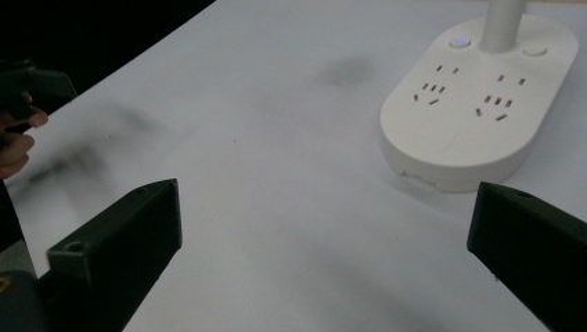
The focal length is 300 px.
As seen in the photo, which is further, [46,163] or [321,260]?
[46,163]

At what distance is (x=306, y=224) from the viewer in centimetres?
22.2

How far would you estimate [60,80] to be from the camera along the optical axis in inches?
11.96

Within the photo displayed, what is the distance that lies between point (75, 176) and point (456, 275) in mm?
403

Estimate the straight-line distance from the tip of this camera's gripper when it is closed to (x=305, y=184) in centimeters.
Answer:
13.2

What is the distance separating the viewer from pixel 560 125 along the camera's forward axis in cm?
20.7

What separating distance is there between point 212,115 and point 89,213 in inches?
6.44

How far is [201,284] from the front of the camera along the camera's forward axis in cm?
21.8

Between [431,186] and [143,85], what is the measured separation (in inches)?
16.84

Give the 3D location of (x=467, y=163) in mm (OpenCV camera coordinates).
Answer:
(104, -2, 178)

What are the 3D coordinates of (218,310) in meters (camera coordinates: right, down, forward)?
(-0.050, 0.097, 0.202)

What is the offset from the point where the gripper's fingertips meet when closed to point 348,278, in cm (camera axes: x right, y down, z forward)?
(2.6, 6.2, 7.6)

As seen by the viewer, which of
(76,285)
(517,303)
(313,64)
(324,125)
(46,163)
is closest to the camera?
(76,285)

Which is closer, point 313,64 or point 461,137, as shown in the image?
point 461,137

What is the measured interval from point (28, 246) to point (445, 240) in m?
0.385

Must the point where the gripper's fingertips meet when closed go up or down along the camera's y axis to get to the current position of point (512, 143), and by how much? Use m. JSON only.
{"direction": "up", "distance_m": 0.022}

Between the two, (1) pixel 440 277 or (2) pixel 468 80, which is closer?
(1) pixel 440 277

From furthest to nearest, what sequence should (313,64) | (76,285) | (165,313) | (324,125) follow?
1. (313,64)
2. (324,125)
3. (165,313)
4. (76,285)

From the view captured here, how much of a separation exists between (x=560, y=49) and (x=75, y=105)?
2.003 ft

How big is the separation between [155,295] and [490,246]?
8.78 inches

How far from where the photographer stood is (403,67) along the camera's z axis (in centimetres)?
29.6

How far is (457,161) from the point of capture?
0.593ft

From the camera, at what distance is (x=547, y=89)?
19.3cm

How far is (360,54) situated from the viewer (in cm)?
33.1

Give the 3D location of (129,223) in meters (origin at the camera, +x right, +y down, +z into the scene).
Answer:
(-0.038, 0.013, 0.070)

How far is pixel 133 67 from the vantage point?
0.512 m

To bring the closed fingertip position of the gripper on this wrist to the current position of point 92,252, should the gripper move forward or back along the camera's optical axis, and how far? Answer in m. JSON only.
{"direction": "back", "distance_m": 0.053}
